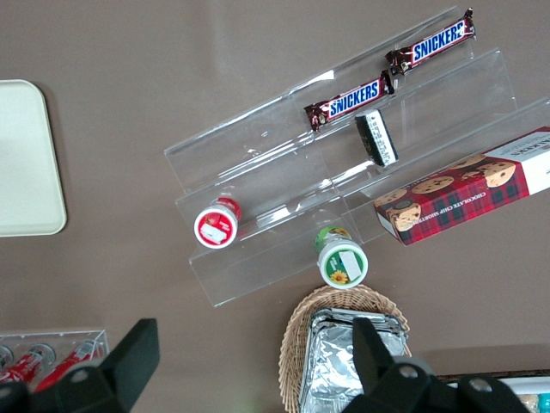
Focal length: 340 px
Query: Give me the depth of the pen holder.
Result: I can't spot any pen holder.
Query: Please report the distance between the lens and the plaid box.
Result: 14.1in
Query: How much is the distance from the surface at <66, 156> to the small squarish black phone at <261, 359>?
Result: I don't see a small squarish black phone.
